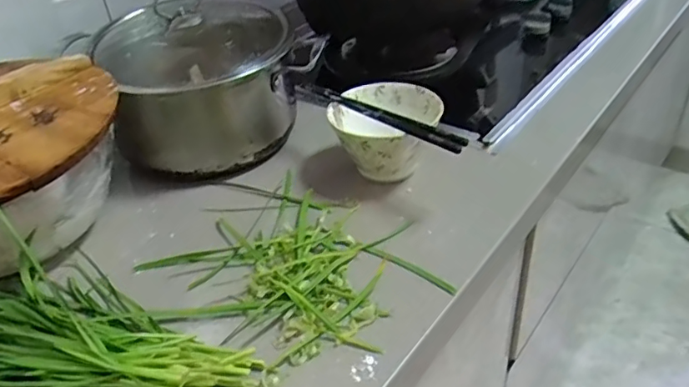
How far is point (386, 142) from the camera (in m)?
0.597
